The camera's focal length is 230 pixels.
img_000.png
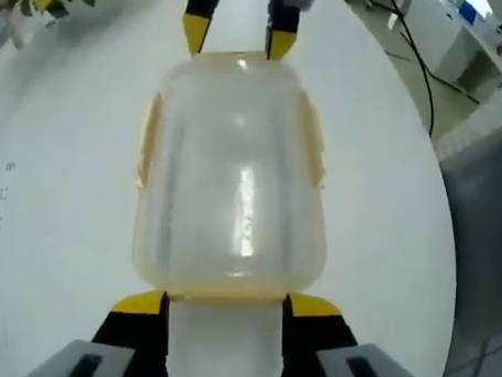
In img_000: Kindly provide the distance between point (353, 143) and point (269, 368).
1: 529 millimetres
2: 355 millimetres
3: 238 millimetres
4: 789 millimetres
3

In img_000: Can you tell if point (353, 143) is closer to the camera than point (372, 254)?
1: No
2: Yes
1

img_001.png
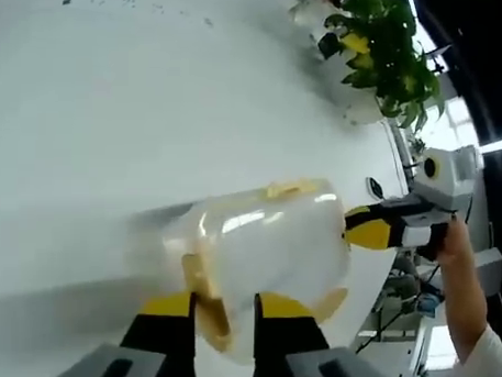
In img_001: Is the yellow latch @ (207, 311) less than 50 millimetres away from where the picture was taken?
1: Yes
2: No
2

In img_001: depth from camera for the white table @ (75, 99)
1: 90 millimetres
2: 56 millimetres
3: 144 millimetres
3

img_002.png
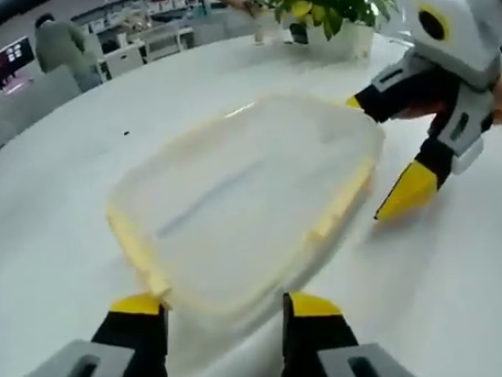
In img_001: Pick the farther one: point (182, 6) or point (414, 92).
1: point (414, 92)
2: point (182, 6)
1

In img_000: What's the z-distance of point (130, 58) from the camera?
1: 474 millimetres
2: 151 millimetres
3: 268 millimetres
3

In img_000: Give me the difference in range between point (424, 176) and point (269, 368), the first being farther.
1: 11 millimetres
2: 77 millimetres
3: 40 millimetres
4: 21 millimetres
2

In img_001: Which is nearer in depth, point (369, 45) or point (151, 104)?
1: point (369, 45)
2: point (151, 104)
2

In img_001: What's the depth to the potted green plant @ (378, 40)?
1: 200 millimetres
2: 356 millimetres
2

